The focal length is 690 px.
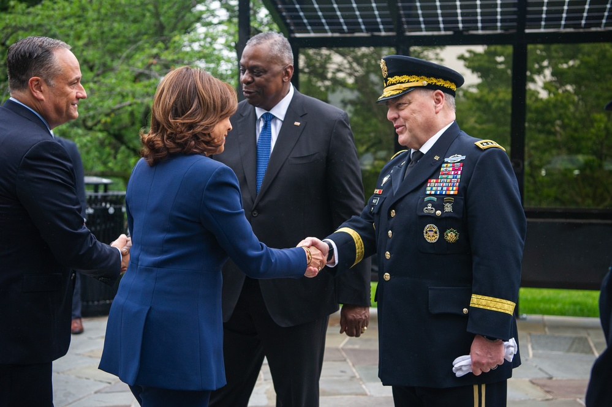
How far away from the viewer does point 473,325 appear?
2496 mm

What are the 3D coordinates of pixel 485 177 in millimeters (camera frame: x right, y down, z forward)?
(665, -95, 2568)

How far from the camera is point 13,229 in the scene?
263 cm

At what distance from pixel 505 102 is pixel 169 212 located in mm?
5646

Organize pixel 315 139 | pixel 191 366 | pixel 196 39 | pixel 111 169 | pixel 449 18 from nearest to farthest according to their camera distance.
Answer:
pixel 191 366
pixel 315 139
pixel 449 18
pixel 196 39
pixel 111 169

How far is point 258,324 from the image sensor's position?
3230 mm

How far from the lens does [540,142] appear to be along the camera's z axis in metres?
7.56

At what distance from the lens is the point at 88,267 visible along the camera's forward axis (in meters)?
2.83

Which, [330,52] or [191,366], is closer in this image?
[191,366]

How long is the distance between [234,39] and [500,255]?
398 inches

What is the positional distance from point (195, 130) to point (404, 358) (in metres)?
1.18

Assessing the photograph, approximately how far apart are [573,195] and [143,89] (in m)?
7.45

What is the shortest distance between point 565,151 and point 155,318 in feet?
20.7

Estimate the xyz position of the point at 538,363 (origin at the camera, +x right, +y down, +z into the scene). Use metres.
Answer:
(1.90, 1.31, 5.66)

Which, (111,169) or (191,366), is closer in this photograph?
(191,366)

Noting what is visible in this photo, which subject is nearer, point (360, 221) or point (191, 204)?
point (191, 204)

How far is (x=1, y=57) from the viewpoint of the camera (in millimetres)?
11406

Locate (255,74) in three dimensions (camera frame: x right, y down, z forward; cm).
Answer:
(-24, -62, 334)

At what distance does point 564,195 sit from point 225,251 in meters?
5.95

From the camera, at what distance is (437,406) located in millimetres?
2633

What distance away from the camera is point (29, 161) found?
8.53 feet

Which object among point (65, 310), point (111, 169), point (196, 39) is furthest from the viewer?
point (111, 169)

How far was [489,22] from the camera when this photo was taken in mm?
6945
